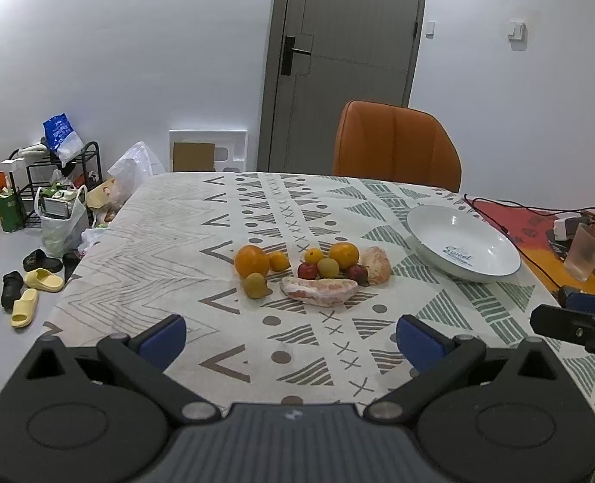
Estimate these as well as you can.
Point column 298, row 162 has a depth from the camera of 189 cm.
Point column 343, row 396 has a depth from the camera of 25 cm.
Point column 434, row 164 has a depth from the camera of 97 cm.
Point column 487, row 22 has a depth from the camera of 98 cm.
